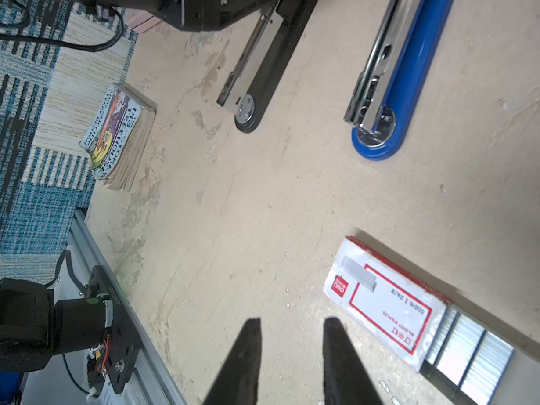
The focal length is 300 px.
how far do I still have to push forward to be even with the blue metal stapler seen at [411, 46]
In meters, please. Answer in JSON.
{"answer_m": 0.144}
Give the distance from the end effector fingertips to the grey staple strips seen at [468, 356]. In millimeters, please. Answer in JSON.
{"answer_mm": 111}
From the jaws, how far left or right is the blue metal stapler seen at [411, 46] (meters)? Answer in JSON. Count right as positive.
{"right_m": 0.080}
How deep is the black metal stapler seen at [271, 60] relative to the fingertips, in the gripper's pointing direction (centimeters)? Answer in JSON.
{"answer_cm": 24.0}
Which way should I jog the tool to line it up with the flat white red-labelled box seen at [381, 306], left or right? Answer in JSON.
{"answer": "right"}
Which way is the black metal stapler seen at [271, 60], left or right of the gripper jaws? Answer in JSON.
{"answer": "left"}
